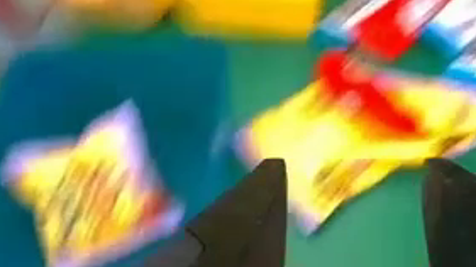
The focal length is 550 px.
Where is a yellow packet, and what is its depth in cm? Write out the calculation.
Pixel: (85, 183)
Edge pixels: (35, 219), (152, 164)
Apparent size = sqrt((152 - 35)**2 + (219 - 164)**2) = 129 px
Real size ~ 6.7 cm
Depth = focal length * real size / apparent size = 550 * 6.7 / 129 = 28.6 cm
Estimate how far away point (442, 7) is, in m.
0.378
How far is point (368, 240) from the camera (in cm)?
30.0
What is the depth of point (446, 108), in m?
0.330
